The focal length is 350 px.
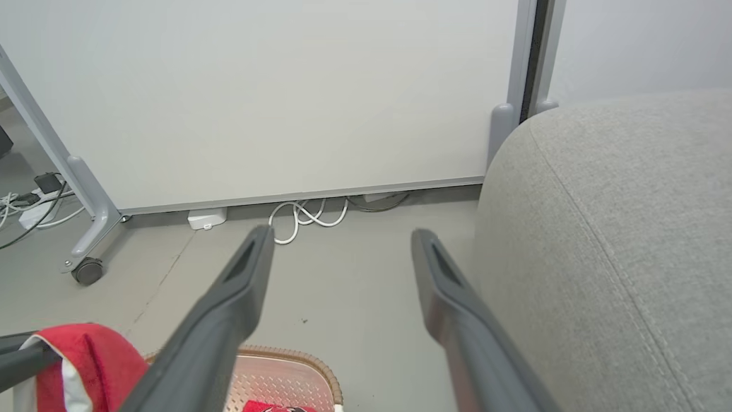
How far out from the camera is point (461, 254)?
69.9cm

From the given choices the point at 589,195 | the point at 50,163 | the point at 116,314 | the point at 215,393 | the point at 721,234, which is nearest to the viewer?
the point at 215,393

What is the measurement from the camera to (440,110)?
0.687 metres

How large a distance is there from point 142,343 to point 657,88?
3.504 ft

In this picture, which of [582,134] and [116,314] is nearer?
[582,134]

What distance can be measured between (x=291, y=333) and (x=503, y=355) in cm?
58.7

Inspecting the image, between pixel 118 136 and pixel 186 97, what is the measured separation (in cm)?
20.4

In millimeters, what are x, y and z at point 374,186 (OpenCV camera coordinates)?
(17, -43, 795)

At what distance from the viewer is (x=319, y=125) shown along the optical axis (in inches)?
27.78

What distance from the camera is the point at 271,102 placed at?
2.219 feet

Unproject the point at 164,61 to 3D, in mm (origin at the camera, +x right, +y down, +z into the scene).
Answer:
(-379, -272, 628)

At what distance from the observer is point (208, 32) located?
59.9cm

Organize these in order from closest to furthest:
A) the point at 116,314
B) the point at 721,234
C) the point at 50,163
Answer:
1. the point at 721,234
2. the point at 116,314
3. the point at 50,163

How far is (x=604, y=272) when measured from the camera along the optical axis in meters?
0.231

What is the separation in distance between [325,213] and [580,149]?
616 mm

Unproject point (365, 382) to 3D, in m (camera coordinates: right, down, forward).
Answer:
(-0.002, 0.269, 0.513)

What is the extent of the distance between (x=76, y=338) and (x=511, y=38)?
69.6 cm

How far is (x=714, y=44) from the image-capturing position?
59.8 cm

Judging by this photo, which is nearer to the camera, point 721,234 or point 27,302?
point 721,234

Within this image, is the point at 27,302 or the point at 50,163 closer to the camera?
the point at 27,302

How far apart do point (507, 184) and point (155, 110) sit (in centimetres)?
68.3

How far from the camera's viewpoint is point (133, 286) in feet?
2.390

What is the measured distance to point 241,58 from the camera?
0.626 metres
